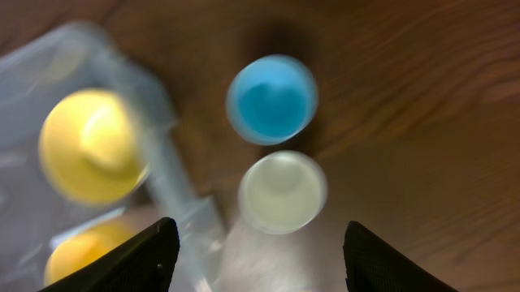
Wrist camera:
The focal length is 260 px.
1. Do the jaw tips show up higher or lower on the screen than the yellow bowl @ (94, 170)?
Lower
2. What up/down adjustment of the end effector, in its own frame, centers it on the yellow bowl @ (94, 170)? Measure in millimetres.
Down: 88 millimetres
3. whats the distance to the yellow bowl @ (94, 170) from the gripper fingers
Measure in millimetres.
Approx. 294 millimetres
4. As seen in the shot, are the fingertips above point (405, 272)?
Yes
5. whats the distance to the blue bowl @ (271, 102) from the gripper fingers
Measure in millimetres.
Approx. 196 millimetres
